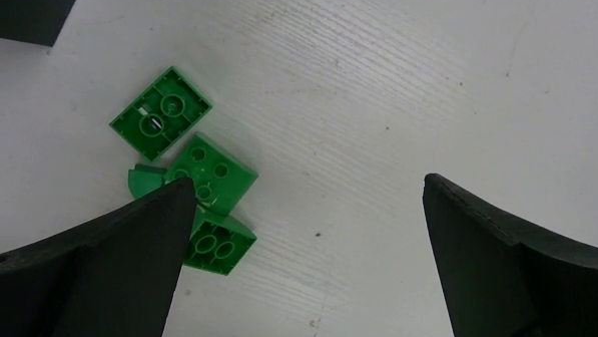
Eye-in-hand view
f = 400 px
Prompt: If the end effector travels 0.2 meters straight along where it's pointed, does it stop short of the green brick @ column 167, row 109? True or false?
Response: False.

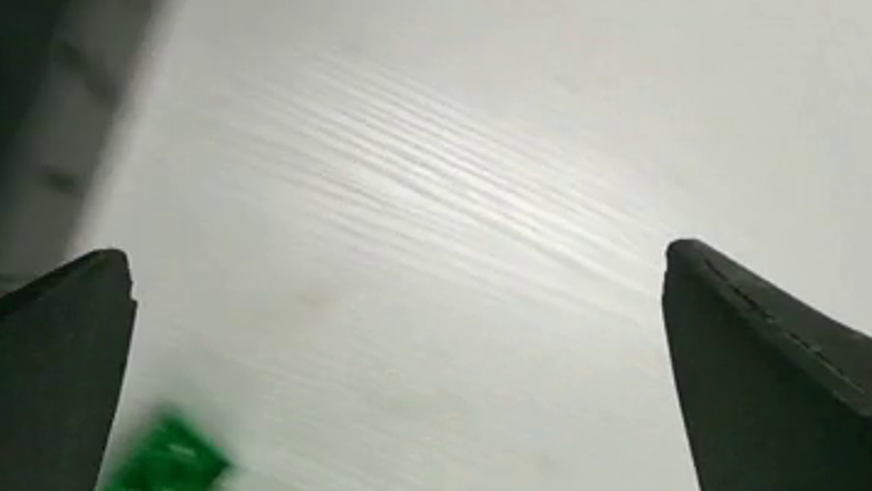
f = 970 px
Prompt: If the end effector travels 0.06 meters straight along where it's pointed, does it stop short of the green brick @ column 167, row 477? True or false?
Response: False.

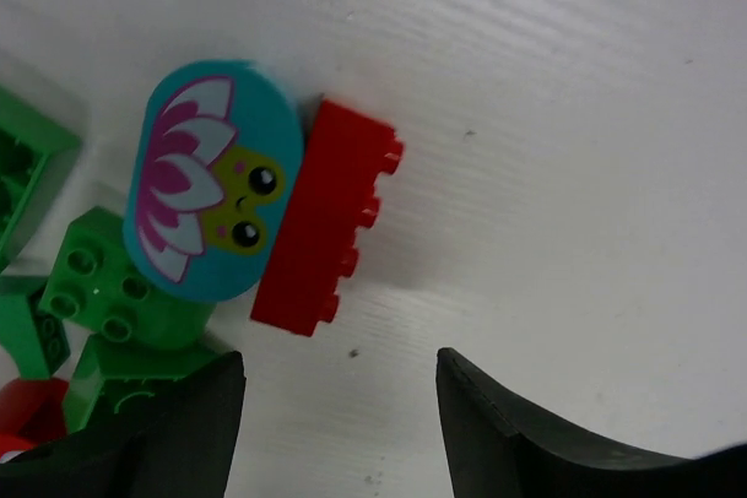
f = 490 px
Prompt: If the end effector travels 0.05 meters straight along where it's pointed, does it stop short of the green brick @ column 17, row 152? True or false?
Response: False.

